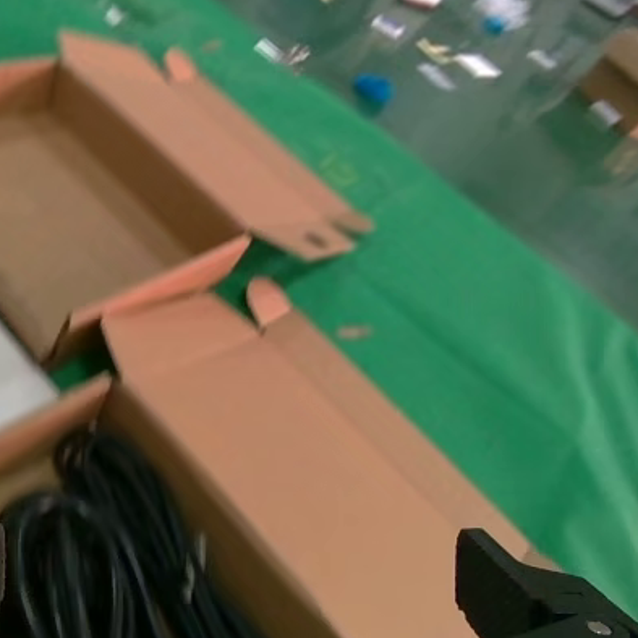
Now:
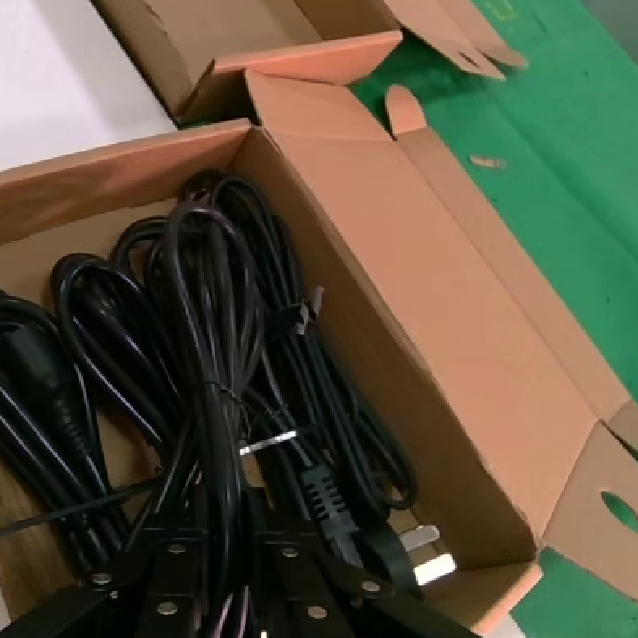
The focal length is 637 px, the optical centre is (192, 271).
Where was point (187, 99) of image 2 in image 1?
[50, 351]
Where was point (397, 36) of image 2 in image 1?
[246, 240]
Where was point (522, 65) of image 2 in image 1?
[368, 228]
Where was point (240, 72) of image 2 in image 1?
[97, 321]
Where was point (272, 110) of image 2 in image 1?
[133, 352]
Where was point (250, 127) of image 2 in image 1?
[110, 382]
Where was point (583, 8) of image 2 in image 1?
[413, 158]
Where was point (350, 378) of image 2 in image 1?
[248, 622]
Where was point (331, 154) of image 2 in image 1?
[198, 378]
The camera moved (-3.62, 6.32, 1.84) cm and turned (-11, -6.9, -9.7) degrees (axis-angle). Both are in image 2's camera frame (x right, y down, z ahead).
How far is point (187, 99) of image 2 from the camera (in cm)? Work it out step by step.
Same point in image 1: (50, 351)
Lens distortion: small
Without the rotation = (50, 351) rotated by (11, 6.9, 9.7) degrees = (128, 210)
Shift in y = 210 − 99 = 111 px
Pixels from centre = 210 − 271 = -61 px
Depth = (focal length × move down − pixels from centre × move ahead) / shift = (637 × 6.32 − (-61) × 1.84) / 111 = (4025.84 − (-112.24)) / 111 = 4138.08 / 111 = 37.3 cm
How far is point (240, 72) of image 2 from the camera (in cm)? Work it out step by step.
Same point in image 1: (97, 321)
Lens distortion: small
Without the rotation = (97, 321) rotated by (11, 6.9, 9.7) degrees = (177, 189)
Shift in y = 189 − 72 = 117 px
Pixels from centre = 189 − 271 = -82 px
Depth = (focal length × move down − pixels from centre × move ahead) / shift = (637 × 6.32 − (-82) × 1.84) / 117 = (4025.84 − (-150.88)) / 117 = 4176.72 / 117 = 35.7 cm
